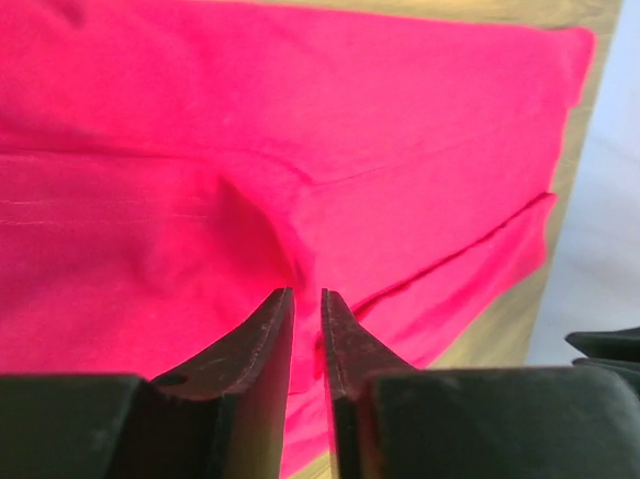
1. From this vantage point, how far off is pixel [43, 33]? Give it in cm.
~11.7 cm
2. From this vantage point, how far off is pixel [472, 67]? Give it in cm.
~29.4 cm
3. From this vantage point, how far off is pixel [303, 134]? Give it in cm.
~19.6 cm
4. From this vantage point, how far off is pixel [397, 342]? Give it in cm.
~9.3 cm
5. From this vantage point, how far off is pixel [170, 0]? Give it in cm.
~14.1 cm
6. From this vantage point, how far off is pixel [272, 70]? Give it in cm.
~17.4 cm
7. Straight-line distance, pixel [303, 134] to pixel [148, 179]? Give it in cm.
~7.5 cm
